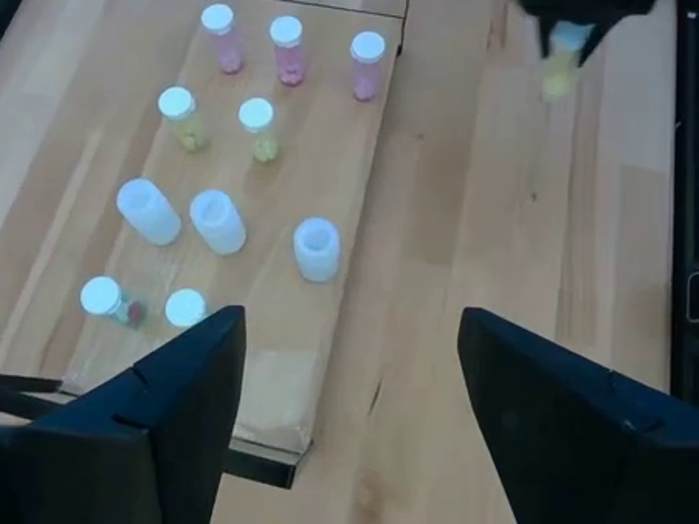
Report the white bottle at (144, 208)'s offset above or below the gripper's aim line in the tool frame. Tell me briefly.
It's 42 mm down.
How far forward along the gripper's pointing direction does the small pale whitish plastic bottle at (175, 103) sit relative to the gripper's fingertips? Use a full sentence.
For the fingertips to be even with the small pale whitish plastic bottle at (175, 103), the arm must advance 311 mm.
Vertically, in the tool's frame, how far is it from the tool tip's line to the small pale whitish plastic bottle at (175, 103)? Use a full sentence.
In the gripper's own frame, the small pale whitish plastic bottle at (175, 103)'s up/down displacement from the approach line is 29 mm up.
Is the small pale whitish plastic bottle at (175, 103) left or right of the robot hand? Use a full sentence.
From the hand's current position, the small pale whitish plastic bottle at (175, 103) is to the left.
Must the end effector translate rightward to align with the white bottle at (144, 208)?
No
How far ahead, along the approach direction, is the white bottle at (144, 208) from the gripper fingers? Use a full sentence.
Projected onto the approach axis, the distance from the fingertips to the white bottle at (144, 208) comes to 258 mm.
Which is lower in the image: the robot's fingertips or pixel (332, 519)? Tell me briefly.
In the image, pixel (332, 519) appears lower than the robot's fingertips.
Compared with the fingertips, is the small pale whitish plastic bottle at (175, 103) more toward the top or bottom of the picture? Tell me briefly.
The small pale whitish plastic bottle at (175, 103) is closer to the top edge than the fingertips.
